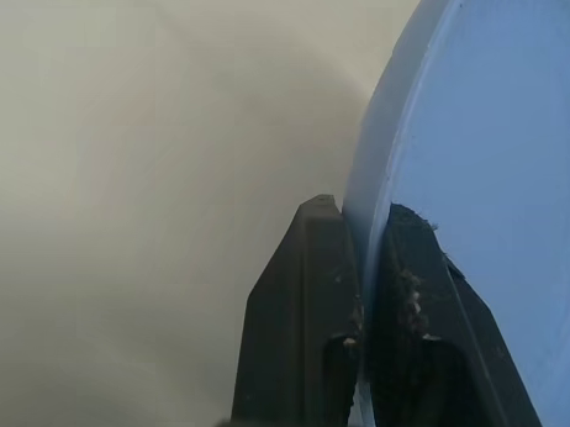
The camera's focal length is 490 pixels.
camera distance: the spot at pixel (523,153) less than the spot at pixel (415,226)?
no
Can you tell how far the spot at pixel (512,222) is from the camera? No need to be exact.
The z-distance from the camera to the spot at pixel (512,222) is 164 mm.
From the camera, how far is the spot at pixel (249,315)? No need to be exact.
Relative to the camera, the spot at pixel (249,315) sits at a depth of 67 mm.
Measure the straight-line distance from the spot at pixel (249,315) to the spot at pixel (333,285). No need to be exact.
The distance from the spot at pixel (249,315) to the spot at pixel (333,285) is 12 mm.
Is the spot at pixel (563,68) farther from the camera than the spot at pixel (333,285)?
yes
